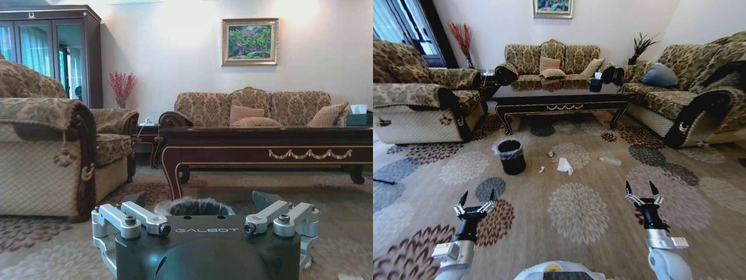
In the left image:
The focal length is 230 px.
### Range to the table at column 274, row 146, in centimetres?
130

### Quick one: depth of the trash bin at column 193, row 206, in centimetres?
84

### From the camera's point of view, is the spot at column 354, row 136 or the spot at column 139, row 110 farther away?
spot at column 139, row 110

### Estimate depth: the spot at column 304, row 197. Measure in centimetres.
168

### Of the spot at column 221, row 120 and the spot at column 68, row 202, which one is farther from the camera?
spot at column 221, row 120

### In three-dimensional space, how far apart are the table at column 274, row 146 and the trash bin at column 193, row 206, in centimetres?
70

